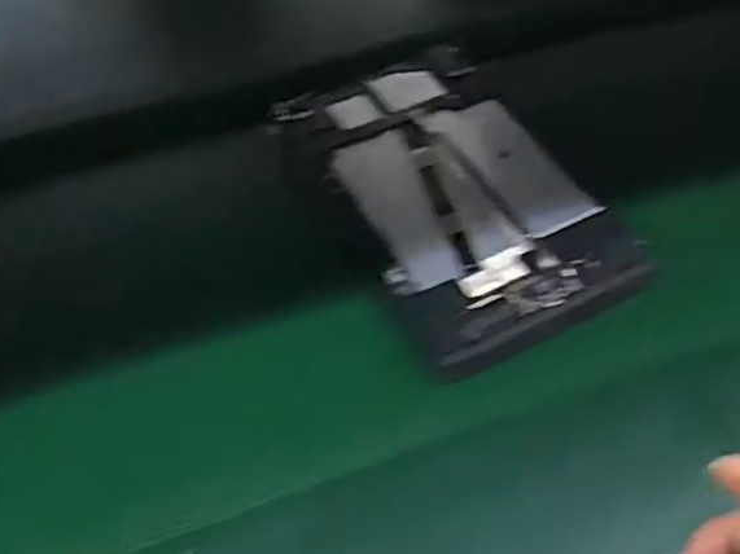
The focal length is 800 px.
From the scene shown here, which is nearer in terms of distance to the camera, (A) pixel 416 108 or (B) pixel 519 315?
(B) pixel 519 315

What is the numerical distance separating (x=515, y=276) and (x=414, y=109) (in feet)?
0.522

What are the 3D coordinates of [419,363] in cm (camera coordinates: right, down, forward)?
(2.8, 4.8, 44.8)

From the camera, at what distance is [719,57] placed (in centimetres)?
73.9

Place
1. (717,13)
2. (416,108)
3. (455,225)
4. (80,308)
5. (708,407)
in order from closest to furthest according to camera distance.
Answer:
(708,407), (455,225), (416,108), (80,308), (717,13)

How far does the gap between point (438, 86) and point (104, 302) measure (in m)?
0.318

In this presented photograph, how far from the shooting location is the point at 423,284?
0.470m

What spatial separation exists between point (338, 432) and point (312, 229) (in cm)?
16.4

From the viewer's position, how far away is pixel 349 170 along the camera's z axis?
0.537 meters

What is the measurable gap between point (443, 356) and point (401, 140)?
0.557 ft

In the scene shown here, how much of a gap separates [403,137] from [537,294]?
155 millimetres

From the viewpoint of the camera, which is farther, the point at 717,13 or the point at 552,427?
the point at 717,13

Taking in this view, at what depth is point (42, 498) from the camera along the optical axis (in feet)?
1.397

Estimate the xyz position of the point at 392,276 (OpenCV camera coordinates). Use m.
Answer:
(0.013, 0.000, 0.473)

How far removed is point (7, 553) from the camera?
41.2 centimetres

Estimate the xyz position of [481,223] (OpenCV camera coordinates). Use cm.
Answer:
(7.0, -3.4, 50.0)

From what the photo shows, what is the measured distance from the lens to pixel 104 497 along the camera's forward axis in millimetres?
423

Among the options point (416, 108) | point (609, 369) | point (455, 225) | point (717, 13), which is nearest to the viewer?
point (609, 369)

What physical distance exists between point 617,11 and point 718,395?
1.600ft

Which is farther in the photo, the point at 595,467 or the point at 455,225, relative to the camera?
the point at 455,225

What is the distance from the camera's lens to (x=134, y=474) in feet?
1.401

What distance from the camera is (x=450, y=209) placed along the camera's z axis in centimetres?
51.1

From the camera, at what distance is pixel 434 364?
1.464 feet
